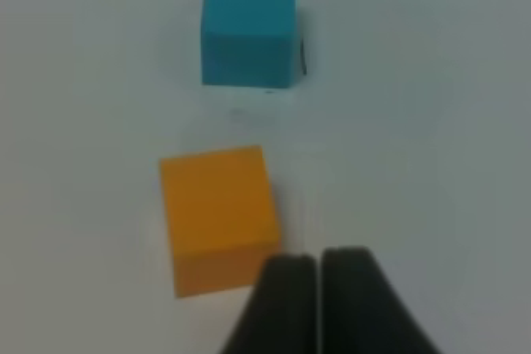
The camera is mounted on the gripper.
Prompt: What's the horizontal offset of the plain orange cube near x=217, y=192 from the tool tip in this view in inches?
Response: left by 0.8

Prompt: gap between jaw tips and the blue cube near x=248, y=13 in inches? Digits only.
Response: 11.9

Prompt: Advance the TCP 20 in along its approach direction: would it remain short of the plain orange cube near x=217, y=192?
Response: no

